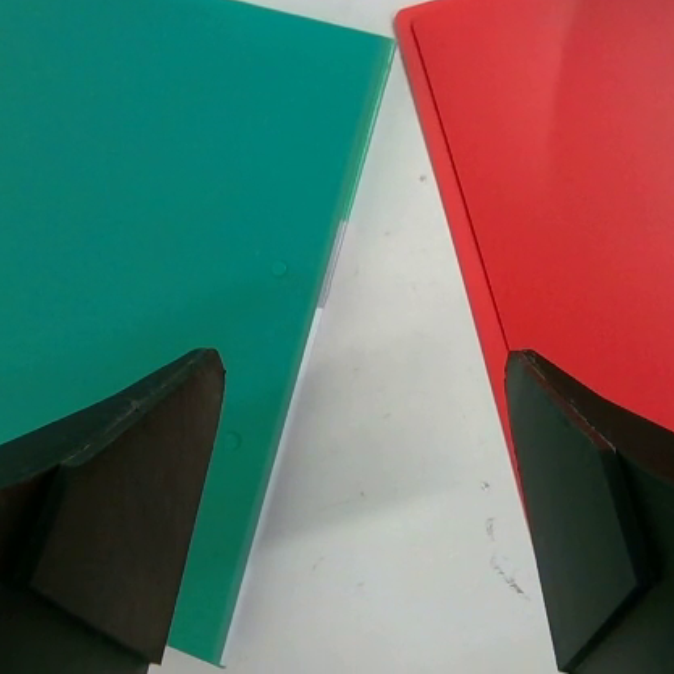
Which side of centre would the red folder at (673, 189) appear on in a copy of this photo wrongly mirrored left-to-right twice, right or left?
right
If the red folder at (673, 189) should be pushed toward the green folder at (91, 222), do the fingers go on its left or right side in the camera image?
right
Which way should a virtual pan shift the view, right or left, so that the green folder at (91, 222) drifts toward the edge?
right
